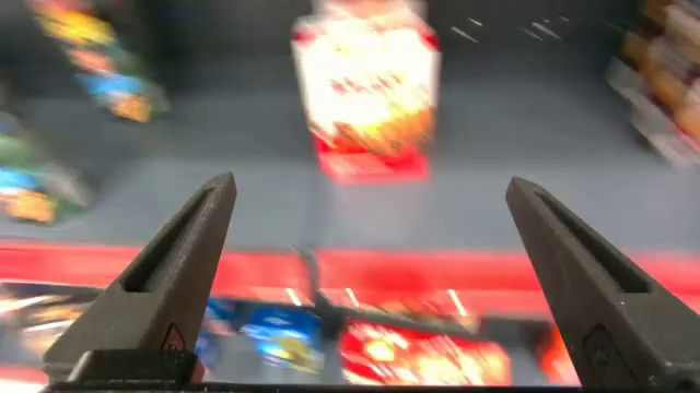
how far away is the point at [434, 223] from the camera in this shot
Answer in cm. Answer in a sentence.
Along the camera's viewing axis, the point at [434, 223] is 30.8 cm out.
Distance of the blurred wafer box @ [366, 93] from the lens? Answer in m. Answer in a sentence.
The camera sees the blurred wafer box @ [366, 93] at a depth of 0.296 m.
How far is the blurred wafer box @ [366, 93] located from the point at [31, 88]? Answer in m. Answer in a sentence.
The direct distance between the blurred wafer box @ [366, 93] and the point at [31, 88] works out to 0.587 m.
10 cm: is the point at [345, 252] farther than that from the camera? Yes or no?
yes
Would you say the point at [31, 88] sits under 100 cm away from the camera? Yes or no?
yes
